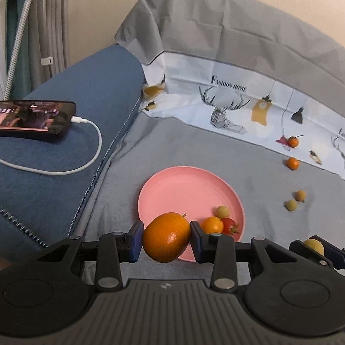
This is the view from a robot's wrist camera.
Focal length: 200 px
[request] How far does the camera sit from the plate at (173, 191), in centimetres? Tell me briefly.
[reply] Depth: 38.0 centimetres.
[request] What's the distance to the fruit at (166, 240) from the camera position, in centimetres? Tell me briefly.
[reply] Approximately 12.0 centimetres.
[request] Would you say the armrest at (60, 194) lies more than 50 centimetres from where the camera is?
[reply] No.
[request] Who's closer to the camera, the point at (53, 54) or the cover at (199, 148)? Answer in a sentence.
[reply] The cover at (199, 148) is in front.
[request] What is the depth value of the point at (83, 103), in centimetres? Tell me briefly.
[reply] Roughly 29.9 centimetres.
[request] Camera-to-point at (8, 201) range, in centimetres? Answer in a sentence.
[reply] The point at (8, 201) sits about 15.7 centimetres away.
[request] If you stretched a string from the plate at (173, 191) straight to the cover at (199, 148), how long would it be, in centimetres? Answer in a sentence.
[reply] My estimate is 16.6 centimetres.
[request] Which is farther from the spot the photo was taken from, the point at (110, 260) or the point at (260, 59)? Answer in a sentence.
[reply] The farther one is the point at (260, 59).
